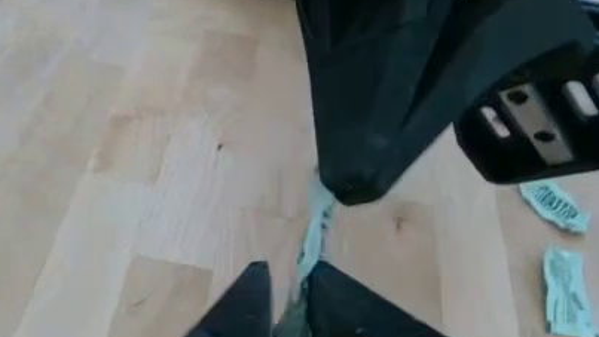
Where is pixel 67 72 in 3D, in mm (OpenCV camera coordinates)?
(-175, -73, 347)

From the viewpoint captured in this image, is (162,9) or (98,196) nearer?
(98,196)

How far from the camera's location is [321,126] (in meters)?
0.113

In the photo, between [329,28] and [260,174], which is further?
[260,174]

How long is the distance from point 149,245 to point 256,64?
0.185 m

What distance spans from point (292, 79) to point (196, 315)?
0.211m

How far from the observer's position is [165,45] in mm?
388

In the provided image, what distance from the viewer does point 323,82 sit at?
11.9cm

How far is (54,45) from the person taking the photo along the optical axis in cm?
36.0

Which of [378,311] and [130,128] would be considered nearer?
[378,311]

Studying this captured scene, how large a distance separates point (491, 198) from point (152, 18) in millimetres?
305

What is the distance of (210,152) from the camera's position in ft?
1.088

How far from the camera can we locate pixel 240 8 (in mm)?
437

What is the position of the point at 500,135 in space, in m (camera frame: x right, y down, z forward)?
(0.078, -0.013, 0.201)

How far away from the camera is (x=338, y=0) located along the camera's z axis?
0.134 meters

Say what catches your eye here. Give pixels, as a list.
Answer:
- single Stevia sachet (315, 241)

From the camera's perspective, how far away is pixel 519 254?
33.7cm

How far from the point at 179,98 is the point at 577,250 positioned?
300 millimetres
